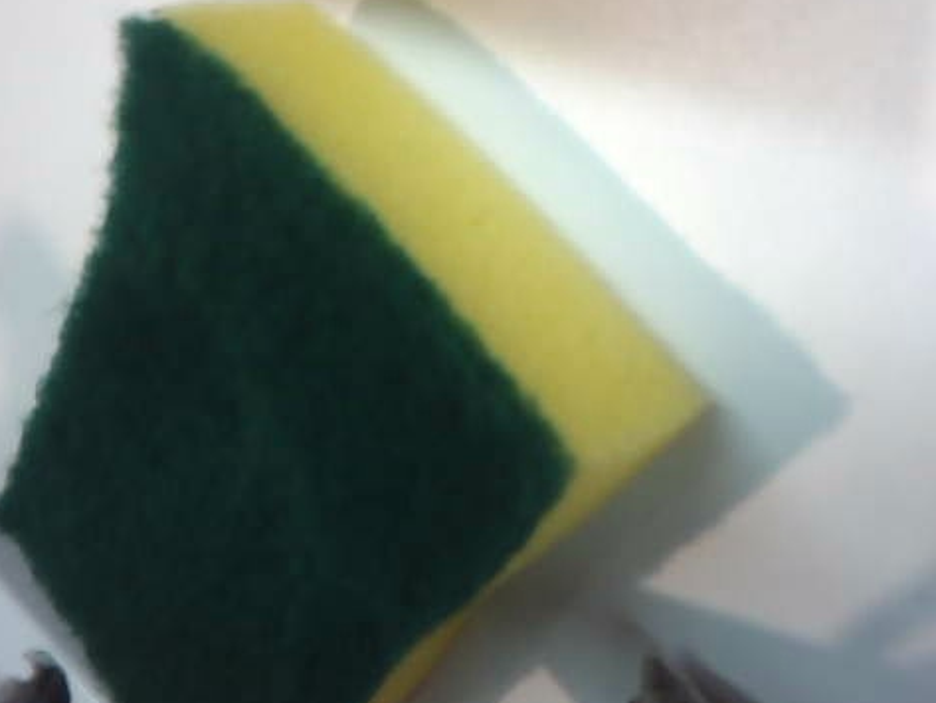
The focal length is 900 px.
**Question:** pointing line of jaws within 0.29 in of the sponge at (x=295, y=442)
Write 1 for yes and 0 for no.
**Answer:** 0

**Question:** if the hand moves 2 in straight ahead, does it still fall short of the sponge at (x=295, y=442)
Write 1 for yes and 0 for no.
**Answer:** 0

